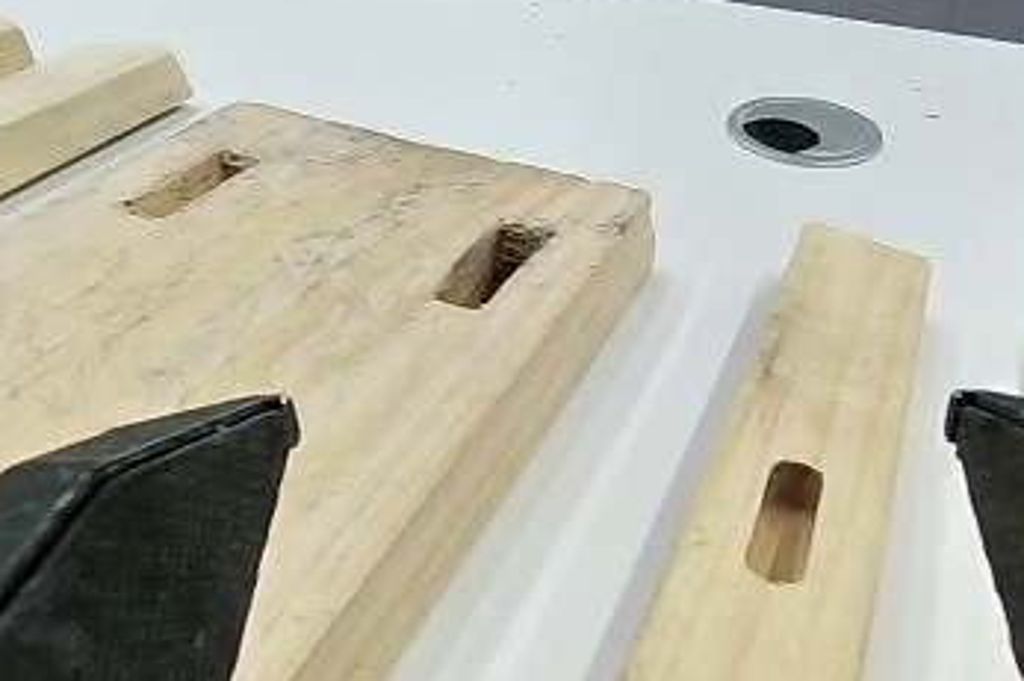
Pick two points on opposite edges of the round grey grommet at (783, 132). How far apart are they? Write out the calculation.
True span ≈ 5.9 cm
Edges: (730, 132), (880, 132)
Span in the image = 880 - 730 = 150 px
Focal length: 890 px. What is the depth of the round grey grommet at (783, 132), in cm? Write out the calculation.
Distance from the camera = focal length · true span / span in the image = 890 · 5.9 / 150 = 35.0 cm
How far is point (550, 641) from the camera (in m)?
0.168
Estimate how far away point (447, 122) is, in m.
0.339
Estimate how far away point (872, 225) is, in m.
0.296
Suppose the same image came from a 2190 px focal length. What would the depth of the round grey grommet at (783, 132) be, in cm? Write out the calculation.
Distance from the camera = focal length · true span / span in the image = 2190 · 5.9 / 150 = 86.1 cm
